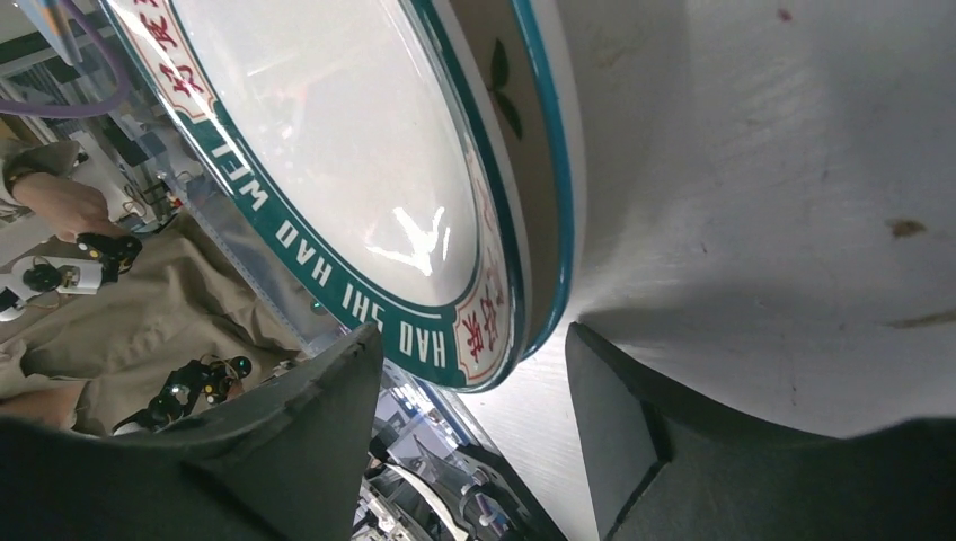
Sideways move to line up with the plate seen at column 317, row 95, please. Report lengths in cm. That's 4.7 cm to the left.
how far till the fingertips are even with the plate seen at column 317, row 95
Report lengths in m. 0.057 m in the pointing direction.
